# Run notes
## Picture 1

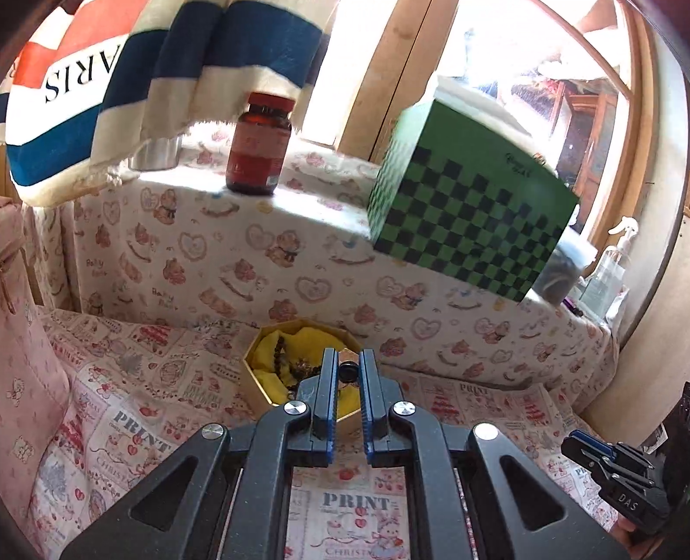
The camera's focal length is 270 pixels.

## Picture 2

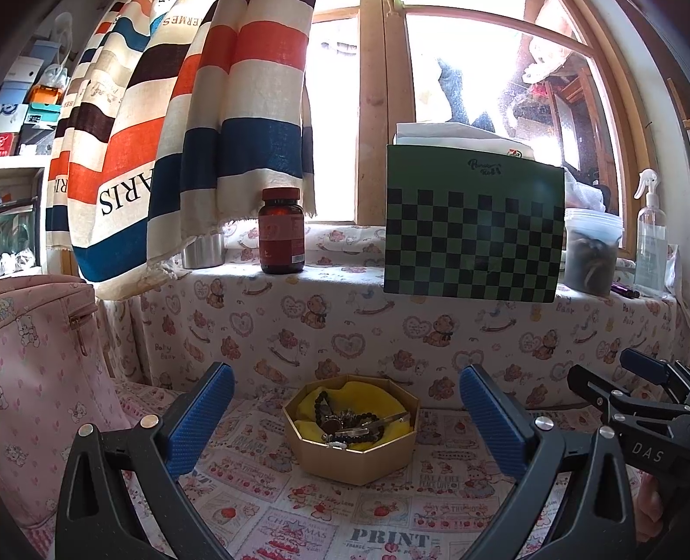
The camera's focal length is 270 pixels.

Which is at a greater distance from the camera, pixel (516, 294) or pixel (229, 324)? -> pixel (229, 324)
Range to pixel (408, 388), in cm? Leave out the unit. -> 27.9
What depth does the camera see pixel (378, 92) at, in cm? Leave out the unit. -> 37.0
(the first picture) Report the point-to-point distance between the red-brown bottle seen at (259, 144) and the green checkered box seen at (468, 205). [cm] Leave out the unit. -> 18.8
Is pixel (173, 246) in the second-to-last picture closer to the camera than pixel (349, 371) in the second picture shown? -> yes
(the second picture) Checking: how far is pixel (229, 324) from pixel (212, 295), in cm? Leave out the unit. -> 4.2
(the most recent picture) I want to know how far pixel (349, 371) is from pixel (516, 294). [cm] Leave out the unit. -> 19.4
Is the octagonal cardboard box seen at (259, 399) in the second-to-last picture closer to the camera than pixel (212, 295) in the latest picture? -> yes
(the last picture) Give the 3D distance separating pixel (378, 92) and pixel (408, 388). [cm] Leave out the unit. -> 45.1
